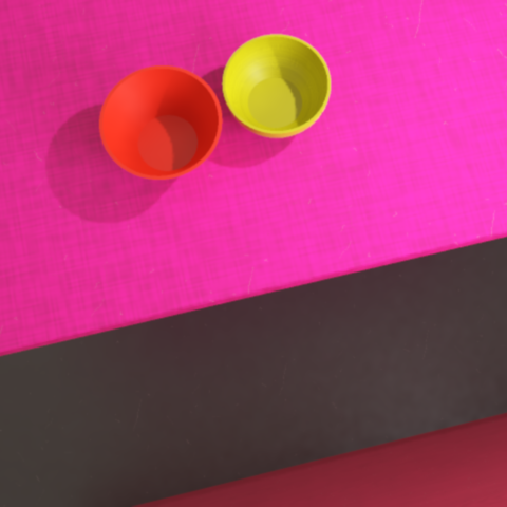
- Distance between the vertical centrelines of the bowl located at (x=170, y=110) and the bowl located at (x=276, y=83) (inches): 5.7
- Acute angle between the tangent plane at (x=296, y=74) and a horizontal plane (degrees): 47
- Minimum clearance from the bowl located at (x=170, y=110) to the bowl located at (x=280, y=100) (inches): 0.5
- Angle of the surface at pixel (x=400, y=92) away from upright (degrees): 90
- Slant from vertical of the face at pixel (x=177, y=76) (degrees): 25
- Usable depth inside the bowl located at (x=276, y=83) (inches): 2.0
